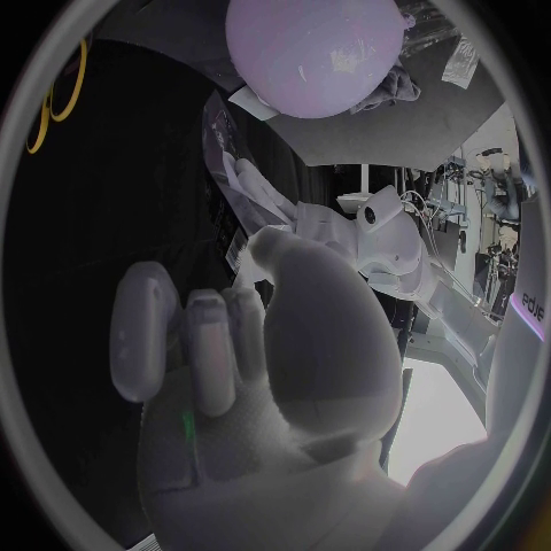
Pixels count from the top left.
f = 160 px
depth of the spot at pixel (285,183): 1.181m
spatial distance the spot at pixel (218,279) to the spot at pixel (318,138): 0.639m
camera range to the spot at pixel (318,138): 0.450m
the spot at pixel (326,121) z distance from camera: 0.353m
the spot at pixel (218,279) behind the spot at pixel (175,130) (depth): 0.306m
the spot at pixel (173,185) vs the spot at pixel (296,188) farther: the spot at pixel (296,188)
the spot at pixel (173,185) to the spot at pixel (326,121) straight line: 0.538m
